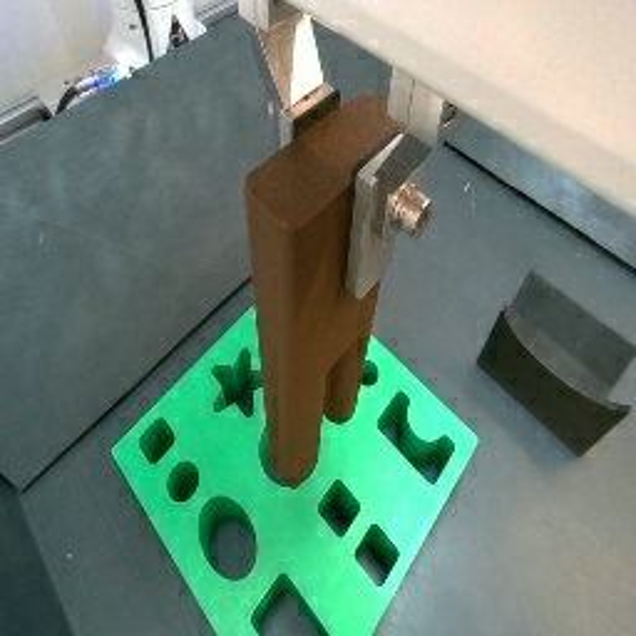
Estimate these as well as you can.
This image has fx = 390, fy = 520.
Question: Where in the image do you see a green slab, and how far from the camera (in inches)?
Answer: <212, 485>, 12.9 inches

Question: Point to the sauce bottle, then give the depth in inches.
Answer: I don't see a sauce bottle.

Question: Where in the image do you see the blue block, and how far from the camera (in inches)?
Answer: There isn't a blue block in this view.

